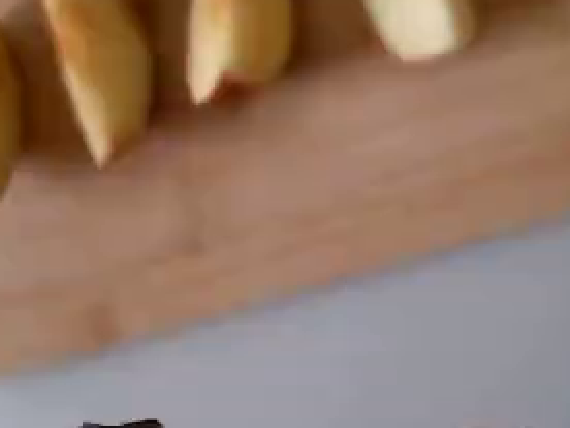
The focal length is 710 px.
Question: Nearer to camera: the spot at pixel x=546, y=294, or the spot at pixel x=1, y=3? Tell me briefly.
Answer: The spot at pixel x=546, y=294 is nearer.

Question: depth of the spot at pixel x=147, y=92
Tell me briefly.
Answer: Its depth is about 22.5 centimetres.

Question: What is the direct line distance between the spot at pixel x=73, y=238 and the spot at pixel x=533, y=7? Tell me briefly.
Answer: Close to 15.7 centimetres.

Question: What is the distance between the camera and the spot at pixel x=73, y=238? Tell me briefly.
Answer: Maybe 23.2 centimetres.

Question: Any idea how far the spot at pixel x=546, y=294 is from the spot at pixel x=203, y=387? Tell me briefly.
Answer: The distance is about 10.1 centimetres.

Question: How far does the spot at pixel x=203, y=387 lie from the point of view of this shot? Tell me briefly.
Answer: Estimated at 21.7 centimetres.

